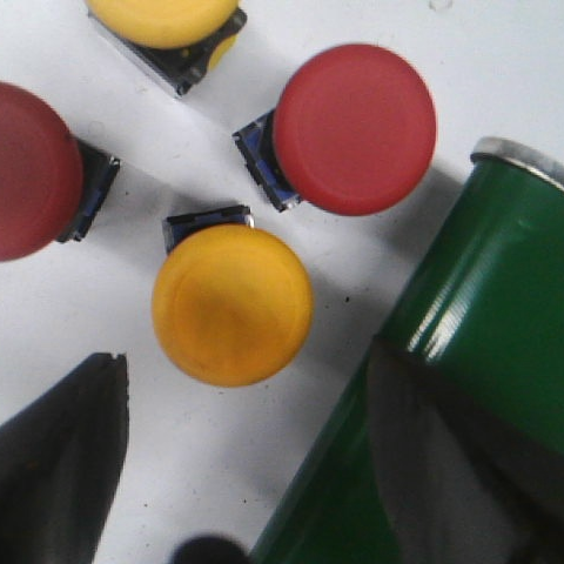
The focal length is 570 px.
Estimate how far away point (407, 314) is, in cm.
15.2
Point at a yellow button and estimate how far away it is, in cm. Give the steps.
Position in the image: (233, 294)
Opposite edges: (232, 225), (232, 385)
Span in the image = 385 - 225 = 160 px
Real span ≈ 3.8 cm
Distance from the camera = focal length * real span / span in the image = 570 * 3.8 / 160 = 13.5 cm
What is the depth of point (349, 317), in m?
0.216
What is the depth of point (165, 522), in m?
0.217
